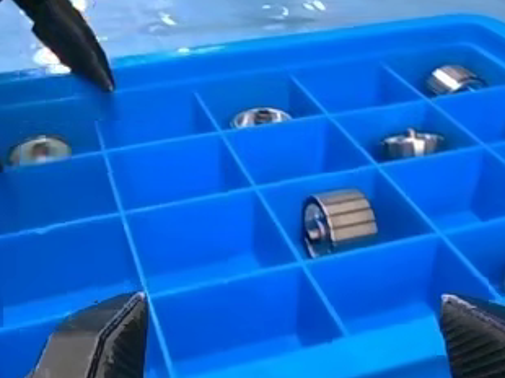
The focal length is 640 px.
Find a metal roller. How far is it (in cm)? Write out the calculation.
Location: (338, 219)
Edge pixels: (301, 229), (371, 212)
Apparent size = √((371 - 301)² + (229 - 212)²) = 72 px
Real size ≈ 3.0 cm
Depth = focal length × real size / apparent size = 640 × 3.0 / 72 = 26.7 cm
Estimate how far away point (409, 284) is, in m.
0.241
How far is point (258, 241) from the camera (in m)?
0.264
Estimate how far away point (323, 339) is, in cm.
21.3
